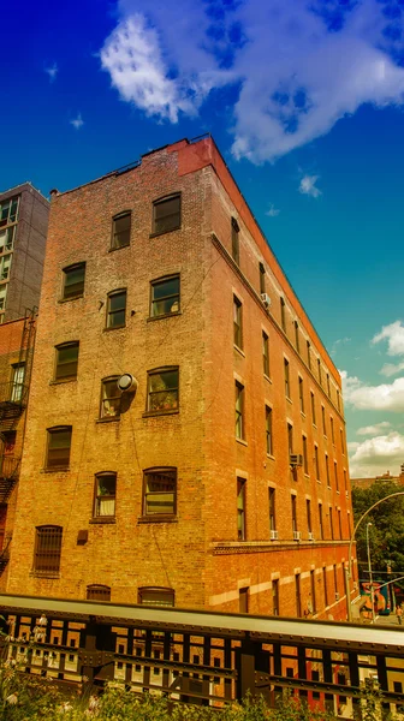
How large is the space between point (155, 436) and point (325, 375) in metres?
26.0

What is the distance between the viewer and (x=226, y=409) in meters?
16.9

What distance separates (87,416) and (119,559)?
532cm

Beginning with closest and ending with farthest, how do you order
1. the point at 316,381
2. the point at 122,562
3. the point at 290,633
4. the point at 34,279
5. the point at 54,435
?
the point at 290,633 < the point at 122,562 < the point at 54,435 < the point at 316,381 < the point at 34,279

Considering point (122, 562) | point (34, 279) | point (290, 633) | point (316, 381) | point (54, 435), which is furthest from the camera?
point (34, 279)

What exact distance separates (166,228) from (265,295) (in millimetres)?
6294

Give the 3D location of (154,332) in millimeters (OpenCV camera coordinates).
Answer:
(-1715, -1020, 17625)

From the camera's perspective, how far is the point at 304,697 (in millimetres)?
5324

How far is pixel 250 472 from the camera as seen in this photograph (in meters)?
18.5

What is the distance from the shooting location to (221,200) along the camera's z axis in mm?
19359

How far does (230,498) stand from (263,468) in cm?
447

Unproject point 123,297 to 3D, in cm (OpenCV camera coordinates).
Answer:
(-311, -250, 1930)

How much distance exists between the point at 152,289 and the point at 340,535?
2645 centimetres

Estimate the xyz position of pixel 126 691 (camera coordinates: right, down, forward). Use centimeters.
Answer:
(-88, 387, 570)

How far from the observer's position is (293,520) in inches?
960

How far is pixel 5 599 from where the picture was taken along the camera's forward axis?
282 inches

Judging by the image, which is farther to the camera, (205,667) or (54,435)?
(54,435)

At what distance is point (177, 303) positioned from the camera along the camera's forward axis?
58.1 feet

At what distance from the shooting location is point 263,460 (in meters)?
20.3

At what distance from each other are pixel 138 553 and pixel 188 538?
1908mm

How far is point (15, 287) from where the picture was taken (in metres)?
43.4

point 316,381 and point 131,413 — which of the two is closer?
point 131,413
